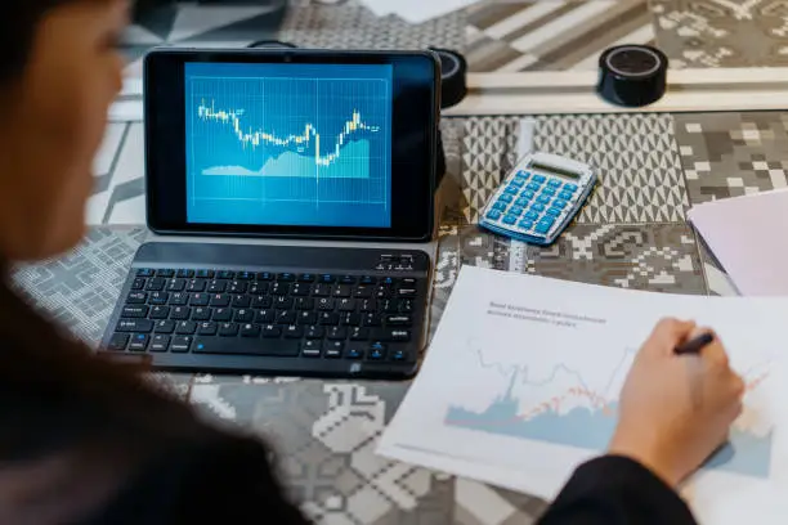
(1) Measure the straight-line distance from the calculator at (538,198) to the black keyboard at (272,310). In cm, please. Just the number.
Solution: 26
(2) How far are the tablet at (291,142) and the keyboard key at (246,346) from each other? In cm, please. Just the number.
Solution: 18
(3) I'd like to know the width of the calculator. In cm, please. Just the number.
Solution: 7
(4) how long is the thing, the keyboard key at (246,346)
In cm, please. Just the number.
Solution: 8
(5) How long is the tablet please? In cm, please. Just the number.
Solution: 24
